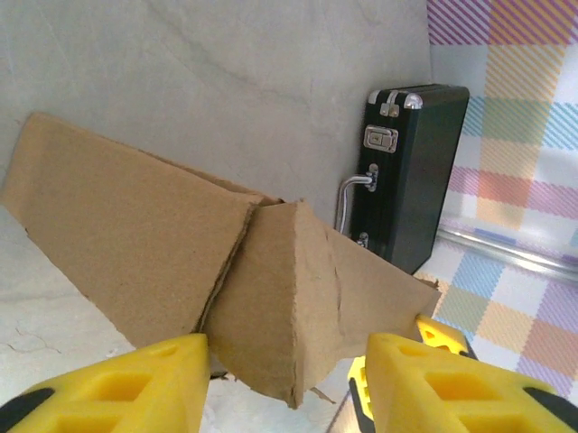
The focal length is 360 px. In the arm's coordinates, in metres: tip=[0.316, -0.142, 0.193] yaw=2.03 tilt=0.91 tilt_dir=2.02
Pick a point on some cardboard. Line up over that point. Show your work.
Cardboard: at (177, 250)
Spot straight below the gripper: (29, 195)
Error right in the picture ≈ -0.003 m
Error up in the picture ≈ 0.018 m (measured parallel to the ground, though from here the point appears below the landing spot)
Picture right, in the arm's axes = (cos(yaw), sin(yaw)) = (cos(2.03), sin(2.03)) = (-0.443, 0.896)
Picture up, in the arm's axes = (-sin(yaw), cos(yaw)) = (-0.896, -0.443)
Move = error right * picture right + error up * picture up = -0.003 * (-0.443, 0.896) + 0.018 * (-0.896, -0.443) = (-0.015, -0.011) m
Goal = tip + move = (0.316, -0.142) + (-0.015, -0.011) = (0.301, -0.153) m
Distance to move = sqrt((-0.015)^2 + (-0.011)^2) = 0.019 m
Lined up before the move (within 0.02 m)? 0.019 < 0.02, so yes
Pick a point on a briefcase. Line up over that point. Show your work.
Briefcase: at (412, 124)
Spot straight below the gripper: (29, 195)
Error right in the picture ≈ 0.349 m
Error up in the picture ≈ -0.011 m (measured parallel to the ground, though from here the point appears above the landing spot)
Picture right, in the arm's axes = (cos(yaw), sin(yaw)) = (cos(2.03), sin(2.03)) = (-0.443, 0.896)
Picture up, in the arm's axes = (-sin(yaw), cos(yaw)) = (-0.896, -0.443)
Move = error right * picture right + error up * picture up = 0.349 * (-0.443, 0.896) + (-0.011) * (-0.896, -0.443) = (-0.145, 0.318) m
Goal = tip + move = (0.316, -0.142) + (-0.145, 0.318) = (0.171, 0.176) m
Distance to move = sqrt((-0.145)^2 + 0.318^2) = 0.349 m
Lined up before the move (within 0.02 m)? 0.349 >= 0.02, so no
